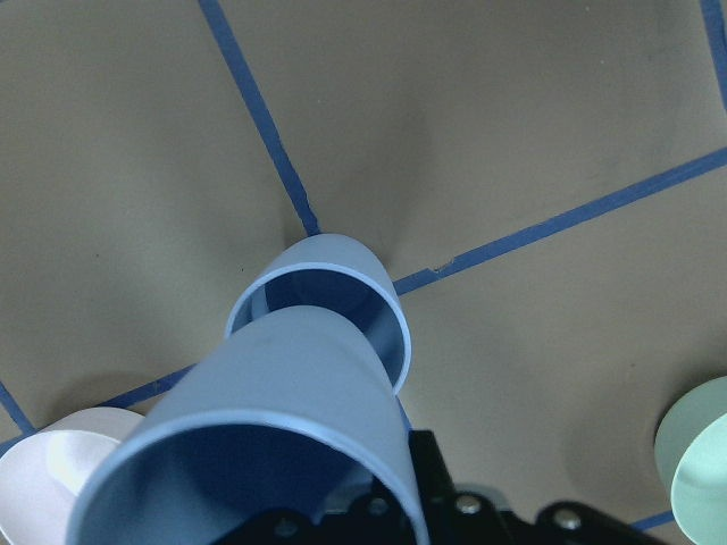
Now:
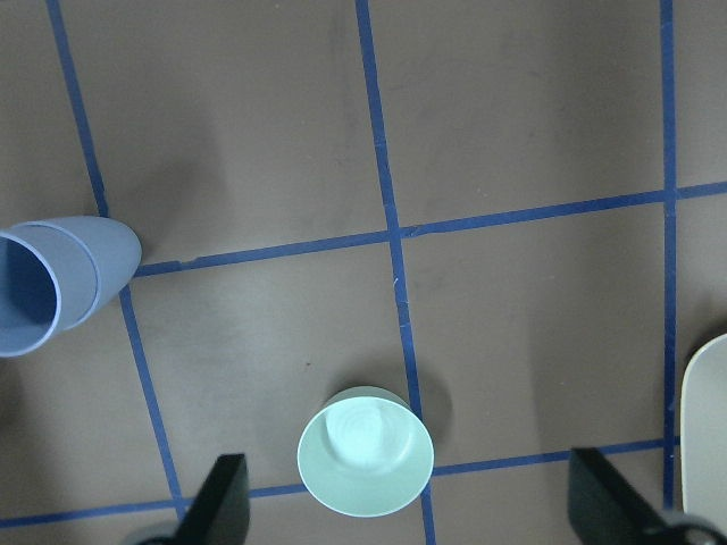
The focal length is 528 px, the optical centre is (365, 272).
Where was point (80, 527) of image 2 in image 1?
out of view
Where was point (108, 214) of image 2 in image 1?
[319, 227]
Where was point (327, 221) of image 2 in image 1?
[642, 153]
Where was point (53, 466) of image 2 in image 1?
out of view
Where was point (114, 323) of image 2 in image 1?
hidden
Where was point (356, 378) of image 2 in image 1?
[707, 367]
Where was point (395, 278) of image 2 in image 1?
out of view
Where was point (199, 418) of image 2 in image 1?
[489, 469]
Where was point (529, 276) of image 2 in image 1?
out of view
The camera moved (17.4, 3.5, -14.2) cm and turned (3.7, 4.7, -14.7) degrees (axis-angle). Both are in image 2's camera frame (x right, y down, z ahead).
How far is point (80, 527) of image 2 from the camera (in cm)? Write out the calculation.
Match in image 1: out of view, so can't triangulate
Depth ≈ 53.6 cm
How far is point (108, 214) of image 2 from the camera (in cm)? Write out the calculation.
Match in image 1: (319, 227)
Lens distortion: small
With the camera's turn undone = (319, 227) rotated by (-3.7, -4.7, 14.7) degrees = (284, 245)
Parallax in x = 284 - 108 = 176 px
Pixels from centre = 284 - 365 = -81 px
Depth = (focal length · move right - pixels from centre · move ahead) / parallax = (528 · 17.4 - (-81) · (-14.2)) / 176 = (9187.2 - 1150.2) / 176 = 8037 / 176 = 45.7 cm
